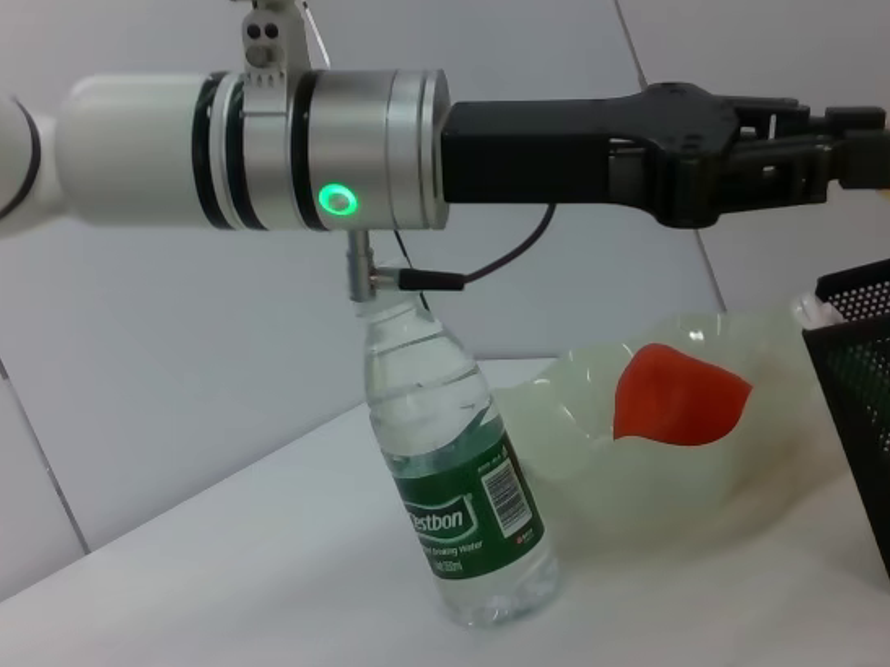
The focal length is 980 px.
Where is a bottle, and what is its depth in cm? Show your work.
Pixel: (436, 422)
Edge pixels: (383, 292), (516, 617)
Apparent size = √((516 − 383)² + (617 − 292)²) = 351 px
Real size ≈ 15.9 cm
Depth = focal length × real size / apparent size = 980 × 15.9 / 351 = 44.4 cm
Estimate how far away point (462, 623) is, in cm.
46.9
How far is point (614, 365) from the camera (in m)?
0.635
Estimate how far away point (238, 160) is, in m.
0.357
